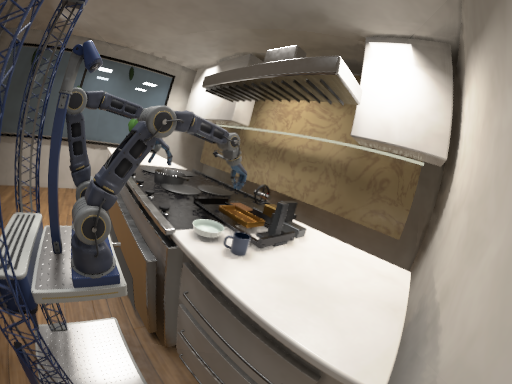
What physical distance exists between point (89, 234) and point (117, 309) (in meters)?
1.311

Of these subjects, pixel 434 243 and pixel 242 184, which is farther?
pixel 434 243

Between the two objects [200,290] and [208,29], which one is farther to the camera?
[208,29]

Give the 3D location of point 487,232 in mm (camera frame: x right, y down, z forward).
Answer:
(789, 138, 379)

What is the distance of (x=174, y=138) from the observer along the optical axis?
451.5 cm

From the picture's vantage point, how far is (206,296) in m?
0.762

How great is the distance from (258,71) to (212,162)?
271.9cm

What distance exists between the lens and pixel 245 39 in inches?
98.71

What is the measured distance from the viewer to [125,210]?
146.2cm

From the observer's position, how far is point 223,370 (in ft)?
2.267

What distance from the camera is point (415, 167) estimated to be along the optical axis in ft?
5.894

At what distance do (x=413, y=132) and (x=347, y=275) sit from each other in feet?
4.707

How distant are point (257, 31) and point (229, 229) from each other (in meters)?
2.615

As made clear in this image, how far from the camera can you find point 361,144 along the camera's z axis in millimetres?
2058

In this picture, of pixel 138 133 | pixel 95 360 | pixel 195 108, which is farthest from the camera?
pixel 195 108

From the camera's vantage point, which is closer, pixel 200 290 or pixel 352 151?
pixel 200 290

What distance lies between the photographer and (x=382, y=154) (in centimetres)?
196.6

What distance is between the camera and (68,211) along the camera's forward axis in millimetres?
2269

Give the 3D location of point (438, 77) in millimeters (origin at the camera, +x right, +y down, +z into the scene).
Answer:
(1686, -1058, 1180)

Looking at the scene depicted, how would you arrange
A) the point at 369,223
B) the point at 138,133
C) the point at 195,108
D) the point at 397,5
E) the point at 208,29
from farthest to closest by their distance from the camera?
1. the point at 195,108
2. the point at 208,29
3. the point at 369,223
4. the point at 397,5
5. the point at 138,133

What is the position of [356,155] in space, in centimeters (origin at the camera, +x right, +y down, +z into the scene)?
(121.5, -44.1, 229.1)

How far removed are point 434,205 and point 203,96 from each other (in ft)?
14.037

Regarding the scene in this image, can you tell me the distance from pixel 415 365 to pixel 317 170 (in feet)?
7.987
